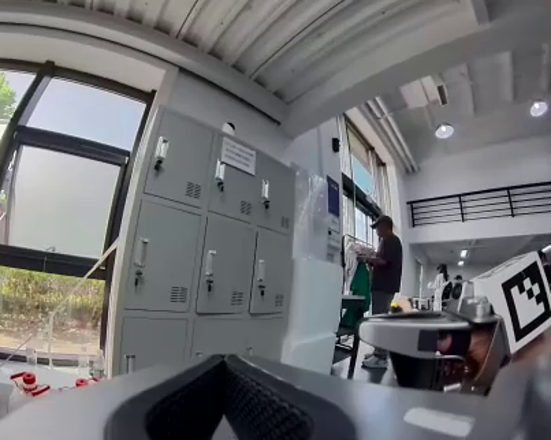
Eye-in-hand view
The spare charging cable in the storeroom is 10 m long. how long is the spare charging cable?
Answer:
The spare charging cable is 10 m long.
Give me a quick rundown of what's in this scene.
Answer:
It's a bright, high-ceilinged indoor space with a bank of metal storage units next to large windows. A person in a cap and dark shirt stands further back, near some green fabric. A dark gripper is visible at the bottom edge, and there's a black-and-white square marker on the right.
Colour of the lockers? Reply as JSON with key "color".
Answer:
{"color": "grey"}
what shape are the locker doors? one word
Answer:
Rectangular
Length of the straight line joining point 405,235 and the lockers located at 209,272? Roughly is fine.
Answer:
663 cm
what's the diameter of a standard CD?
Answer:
120 mm
